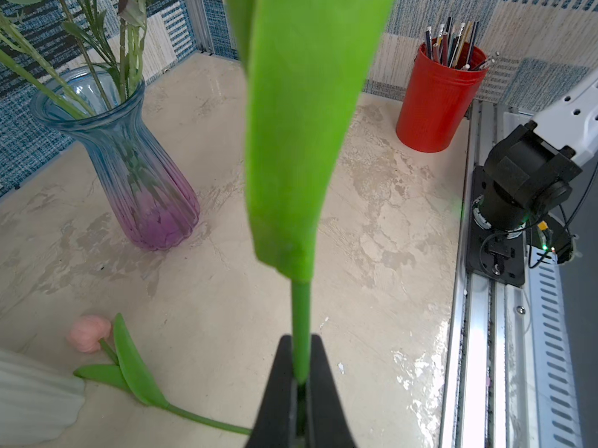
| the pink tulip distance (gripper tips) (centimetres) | 34.5 |
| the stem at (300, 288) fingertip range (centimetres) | 3.1 |
